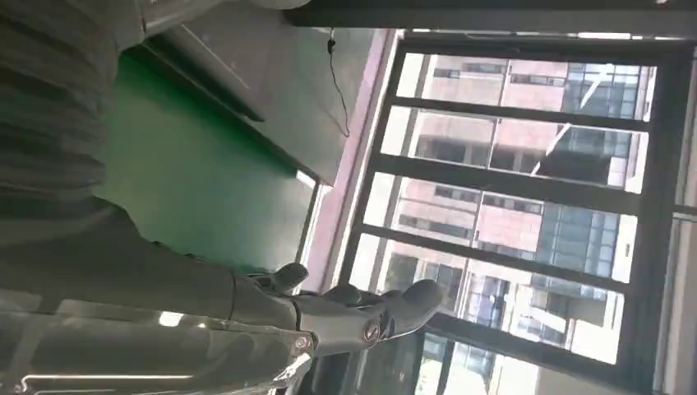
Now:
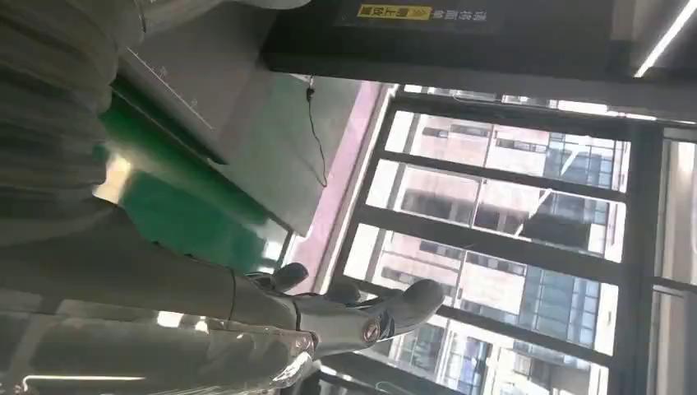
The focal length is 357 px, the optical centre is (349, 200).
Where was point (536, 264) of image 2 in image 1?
[553, 201]
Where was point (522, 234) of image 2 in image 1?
[539, 172]
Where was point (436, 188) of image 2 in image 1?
[449, 131]
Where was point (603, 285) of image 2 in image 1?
[622, 218]
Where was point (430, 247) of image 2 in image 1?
[445, 191]
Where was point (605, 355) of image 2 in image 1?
[621, 283]
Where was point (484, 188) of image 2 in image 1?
[499, 127]
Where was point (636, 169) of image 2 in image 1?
[661, 98]
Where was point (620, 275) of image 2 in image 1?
[639, 208]
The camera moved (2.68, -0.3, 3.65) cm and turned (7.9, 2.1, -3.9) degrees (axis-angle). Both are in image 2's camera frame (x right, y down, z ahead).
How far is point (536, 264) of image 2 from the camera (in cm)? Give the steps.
In image 1: (553, 201)
Lens distortion: small
Corrected for the turn = (553, 201) rotated by (-7.9, -2.1, 3.9) degrees = (536, 263)
Parallax in y = 263 - 264 = -1 px, too small to triangulate
Depth by eye: about 283.9 cm
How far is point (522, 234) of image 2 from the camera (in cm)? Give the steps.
In image 1: (539, 172)
Lens distortion: small
Corrected for the turn = (539, 172) rotated by (-7.9, -2.1, 3.9) degrees = (522, 234)
Parallax in x = 522 - 522 = 0 px, too small to triangulate
Depth by eye: about 296.3 cm
